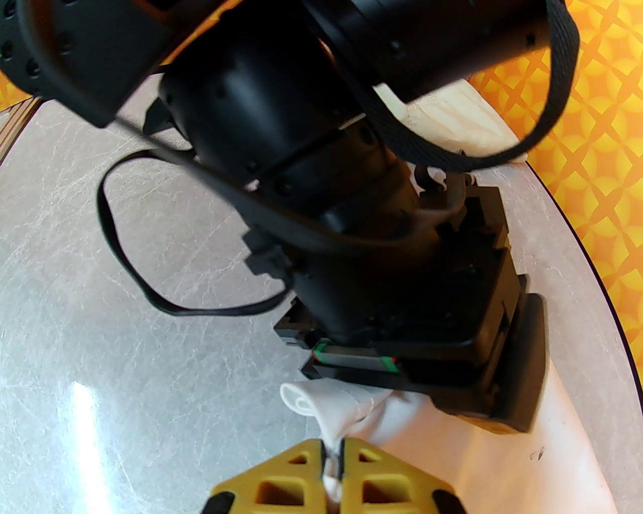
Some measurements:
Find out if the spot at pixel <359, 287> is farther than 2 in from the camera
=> yes
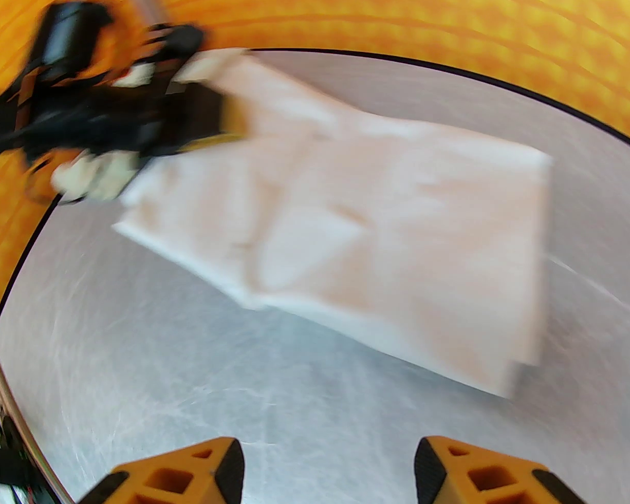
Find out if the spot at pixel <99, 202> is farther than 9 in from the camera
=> yes
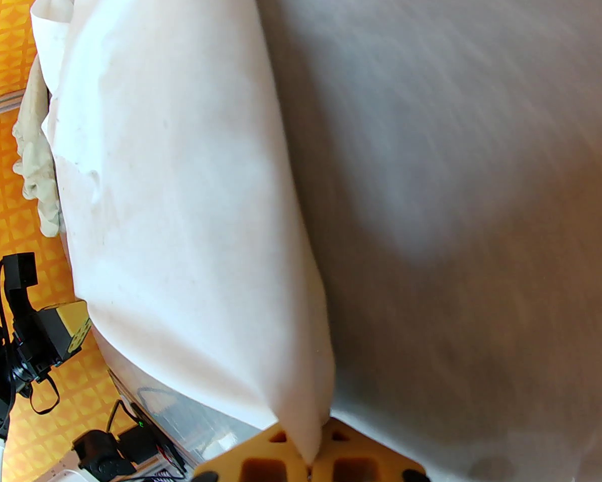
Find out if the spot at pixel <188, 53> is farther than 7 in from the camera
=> no
